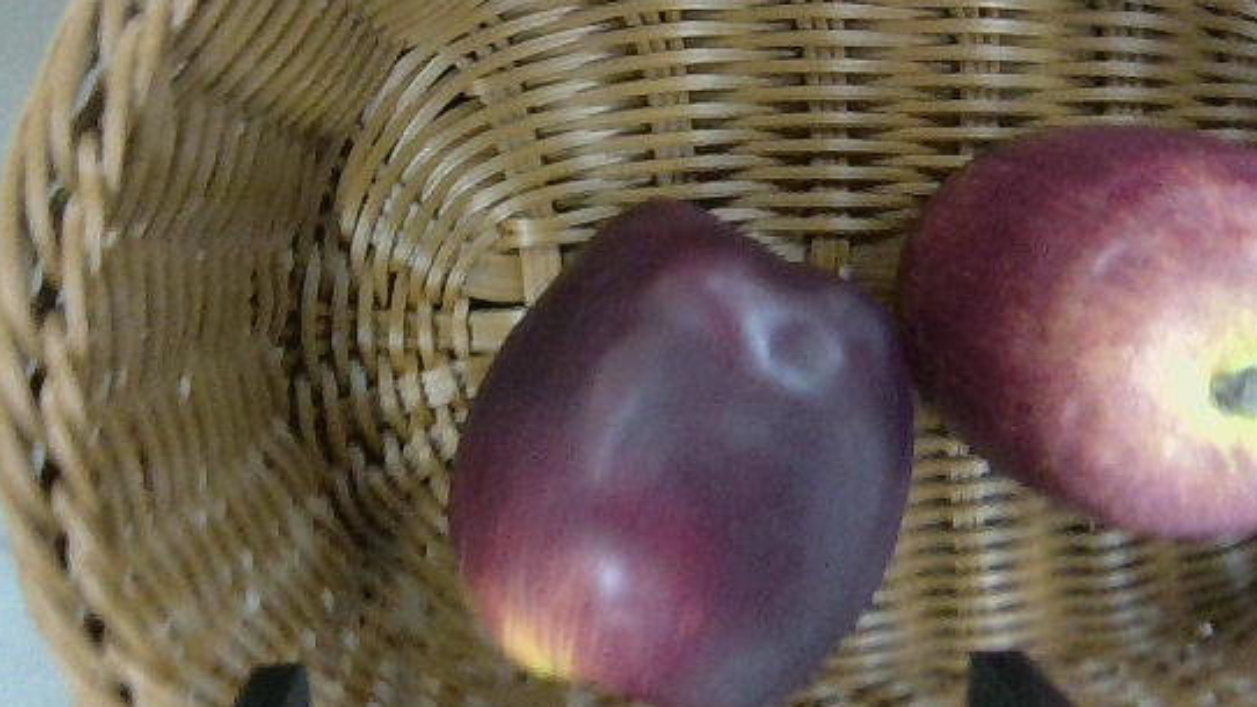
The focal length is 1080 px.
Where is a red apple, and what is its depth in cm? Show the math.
Location: (1095, 272)
Edge pixels: (1093, 126), (1093, 515)
Apparent size = 515 − 126 = 389 px
Physical size ≈ 6.7 cm
Distance from the camera = focal length × physical size / apparent size = 1080 × 6.7 / 389 = 18.6 cm
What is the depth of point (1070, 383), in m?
0.172
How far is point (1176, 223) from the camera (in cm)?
16.9
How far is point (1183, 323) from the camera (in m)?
0.168
